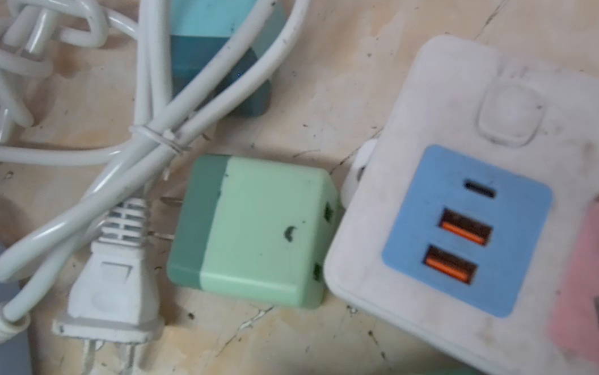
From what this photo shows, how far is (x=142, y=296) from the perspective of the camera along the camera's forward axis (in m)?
0.13

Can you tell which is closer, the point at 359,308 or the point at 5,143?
the point at 359,308

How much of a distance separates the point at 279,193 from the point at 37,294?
9.0 centimetres

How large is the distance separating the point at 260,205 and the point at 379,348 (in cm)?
5.7

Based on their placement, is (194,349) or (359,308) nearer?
(359,308)

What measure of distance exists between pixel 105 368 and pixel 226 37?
0.392 ft

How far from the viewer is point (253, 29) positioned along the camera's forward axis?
133 mm

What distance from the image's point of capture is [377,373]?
0.11 metres

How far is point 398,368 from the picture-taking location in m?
0.11

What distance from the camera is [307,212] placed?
11.1 centimetres

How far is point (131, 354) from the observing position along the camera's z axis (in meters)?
0.14

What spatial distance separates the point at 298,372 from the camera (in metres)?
0.12

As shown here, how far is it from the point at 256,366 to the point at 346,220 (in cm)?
6.0

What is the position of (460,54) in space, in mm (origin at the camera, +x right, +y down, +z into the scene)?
(46, -35, 108)

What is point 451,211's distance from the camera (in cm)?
9.5

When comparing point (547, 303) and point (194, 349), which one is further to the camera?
point (194, 349)

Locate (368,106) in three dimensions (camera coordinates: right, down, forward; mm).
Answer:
(27, -28, 147)
